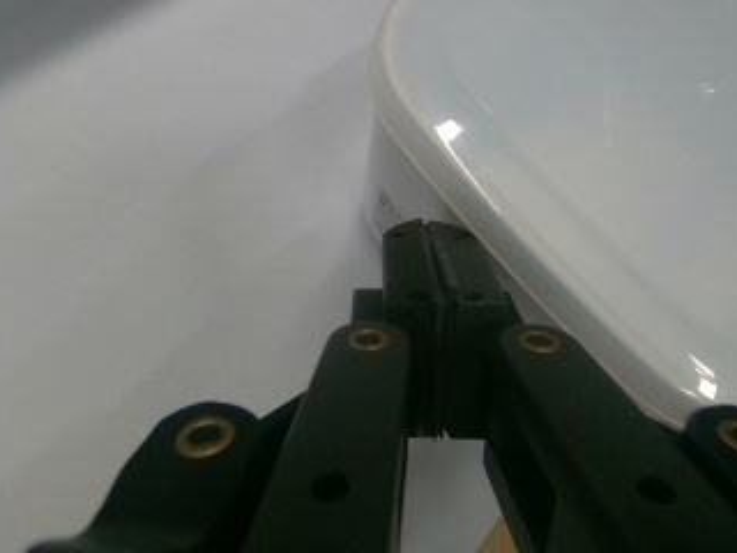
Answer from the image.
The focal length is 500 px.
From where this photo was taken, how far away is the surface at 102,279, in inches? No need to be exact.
5 inches

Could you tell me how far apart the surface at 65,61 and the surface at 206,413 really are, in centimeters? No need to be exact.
16 centimeters

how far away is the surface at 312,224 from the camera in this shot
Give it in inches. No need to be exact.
6 inches

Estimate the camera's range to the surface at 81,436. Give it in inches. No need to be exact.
5 inches

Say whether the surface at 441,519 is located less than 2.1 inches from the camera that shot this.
no

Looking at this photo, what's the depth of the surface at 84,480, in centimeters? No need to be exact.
12 centimeters

